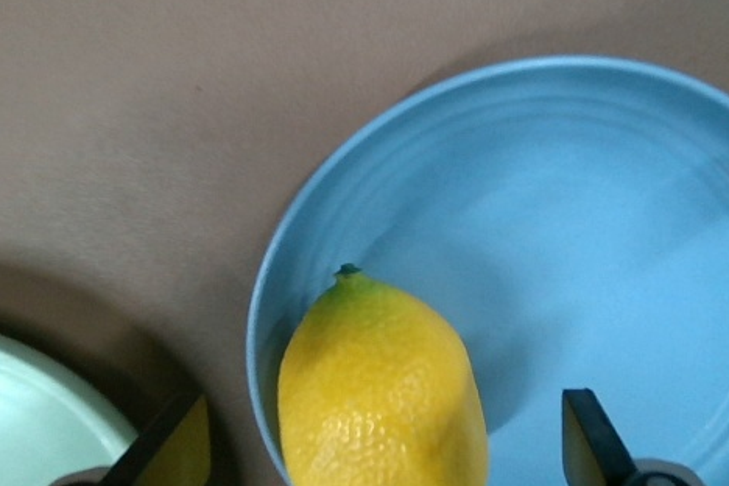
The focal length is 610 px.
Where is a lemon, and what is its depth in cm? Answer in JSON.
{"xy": [385, 421], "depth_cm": 15.7}
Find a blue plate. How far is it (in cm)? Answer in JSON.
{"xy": [640, 256], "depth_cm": 20.1}
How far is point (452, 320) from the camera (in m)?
0.206
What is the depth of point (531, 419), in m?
0.216
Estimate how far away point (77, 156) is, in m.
0.196
